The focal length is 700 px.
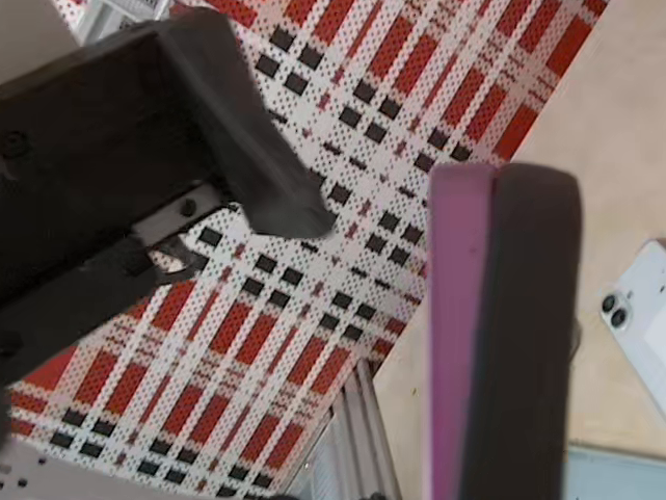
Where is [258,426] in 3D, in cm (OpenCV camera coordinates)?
(-8.1, 20.5, 93.0)

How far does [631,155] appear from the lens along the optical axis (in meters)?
0.558

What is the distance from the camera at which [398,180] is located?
82.5 cm

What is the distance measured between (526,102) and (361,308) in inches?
12.25

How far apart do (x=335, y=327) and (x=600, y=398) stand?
0.444 metres

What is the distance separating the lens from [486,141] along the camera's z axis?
2.678 ft

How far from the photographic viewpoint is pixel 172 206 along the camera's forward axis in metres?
0.242

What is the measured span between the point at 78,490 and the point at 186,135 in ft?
1.236

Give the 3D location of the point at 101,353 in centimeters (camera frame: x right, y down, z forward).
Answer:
(-24.7, 10.6, 87.1)

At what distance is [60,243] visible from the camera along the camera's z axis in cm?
22.8

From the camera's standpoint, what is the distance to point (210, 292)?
855 mm

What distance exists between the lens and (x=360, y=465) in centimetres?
78.4

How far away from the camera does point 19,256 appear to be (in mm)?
224

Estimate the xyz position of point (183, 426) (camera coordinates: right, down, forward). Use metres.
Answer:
(-0.167, 0.197, 0.919)

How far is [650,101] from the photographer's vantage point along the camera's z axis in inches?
22.19

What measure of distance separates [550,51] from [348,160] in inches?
10.43

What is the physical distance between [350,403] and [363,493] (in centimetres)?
14.2

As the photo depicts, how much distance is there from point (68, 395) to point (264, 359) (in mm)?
216
